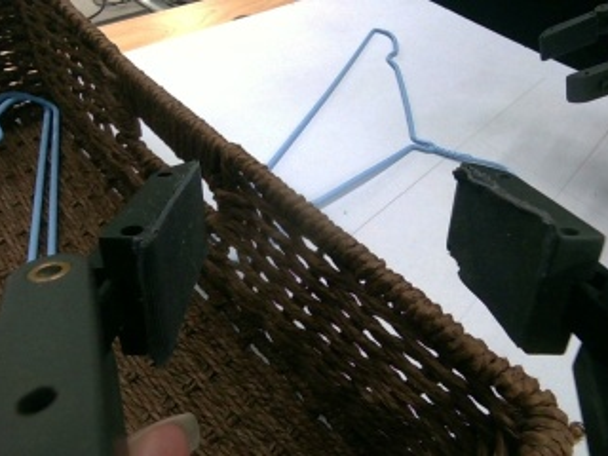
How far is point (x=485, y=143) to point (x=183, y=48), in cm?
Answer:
31.8
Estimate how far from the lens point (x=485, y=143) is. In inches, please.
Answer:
15.5
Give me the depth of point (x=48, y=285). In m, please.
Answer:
0.070
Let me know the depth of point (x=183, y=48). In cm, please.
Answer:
42.6
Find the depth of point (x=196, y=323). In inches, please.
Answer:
9.2
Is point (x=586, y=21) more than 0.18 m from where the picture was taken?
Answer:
Yep.
